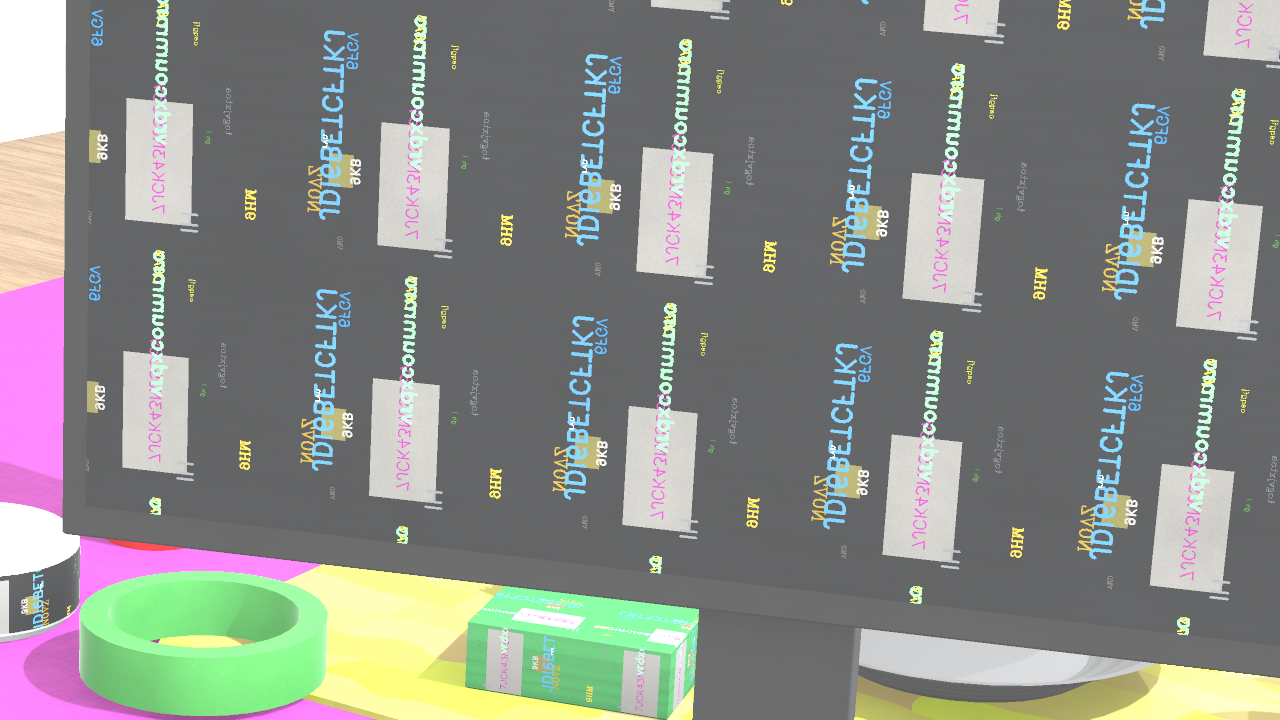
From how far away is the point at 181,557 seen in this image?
4.881 feet

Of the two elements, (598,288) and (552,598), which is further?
(552,598)

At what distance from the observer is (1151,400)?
112.9cm

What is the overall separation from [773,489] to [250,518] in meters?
0.189

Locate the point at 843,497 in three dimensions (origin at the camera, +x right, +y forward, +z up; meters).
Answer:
(0.070, 1.159, -0.047)

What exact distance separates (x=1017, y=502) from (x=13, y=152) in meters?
4.119

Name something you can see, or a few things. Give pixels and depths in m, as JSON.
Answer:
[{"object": "box", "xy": [583, 651], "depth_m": 1.331}]

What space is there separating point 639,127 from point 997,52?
4.84 inches

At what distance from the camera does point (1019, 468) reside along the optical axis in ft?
3.753

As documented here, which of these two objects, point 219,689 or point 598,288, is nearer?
point 598,288

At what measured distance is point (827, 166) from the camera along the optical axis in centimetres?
112.9

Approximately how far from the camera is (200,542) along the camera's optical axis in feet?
3.971

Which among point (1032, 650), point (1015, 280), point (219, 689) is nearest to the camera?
point (1015, 280)

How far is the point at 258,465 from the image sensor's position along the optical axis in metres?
1.198

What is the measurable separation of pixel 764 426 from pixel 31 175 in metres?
3.939

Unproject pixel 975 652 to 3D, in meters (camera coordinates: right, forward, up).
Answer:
(0.140, 1.408, -0.122)

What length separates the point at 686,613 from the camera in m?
1.363

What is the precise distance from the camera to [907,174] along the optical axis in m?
1.125
